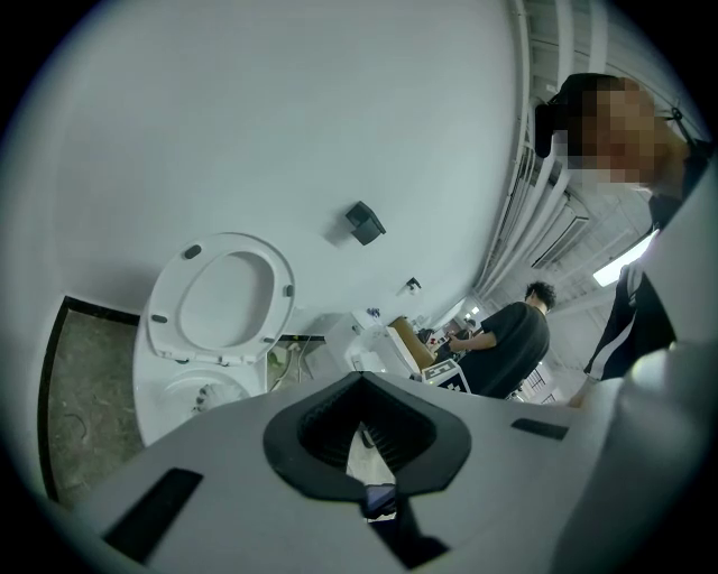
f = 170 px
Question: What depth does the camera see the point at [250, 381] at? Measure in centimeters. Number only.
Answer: 48.2

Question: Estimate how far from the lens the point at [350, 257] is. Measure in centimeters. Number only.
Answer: 103.9

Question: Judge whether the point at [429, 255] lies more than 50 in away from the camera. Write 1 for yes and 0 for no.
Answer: 1

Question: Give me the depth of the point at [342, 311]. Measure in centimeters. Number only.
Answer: 147.8

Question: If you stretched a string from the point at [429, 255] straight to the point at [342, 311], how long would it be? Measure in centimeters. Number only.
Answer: 102.5

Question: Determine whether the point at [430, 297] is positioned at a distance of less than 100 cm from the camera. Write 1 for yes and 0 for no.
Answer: 0

